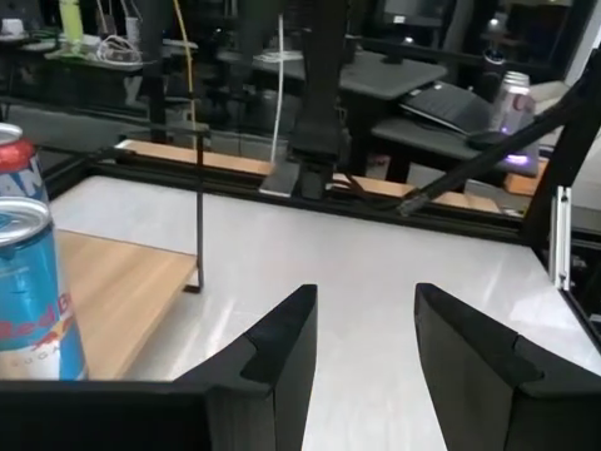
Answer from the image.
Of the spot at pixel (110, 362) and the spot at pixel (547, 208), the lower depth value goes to the spot at pixel (110, 362).
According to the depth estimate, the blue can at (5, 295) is 8.4 inches from the camera.
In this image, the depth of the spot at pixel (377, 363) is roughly 15.4 inches.
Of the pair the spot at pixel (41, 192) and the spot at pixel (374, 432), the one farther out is the spot at pixel (41, 192).
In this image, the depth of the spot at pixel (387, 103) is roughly 35.2 inches.
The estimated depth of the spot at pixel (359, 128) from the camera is 35.7 inches.
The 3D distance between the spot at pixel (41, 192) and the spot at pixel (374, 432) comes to 14.1 inches.
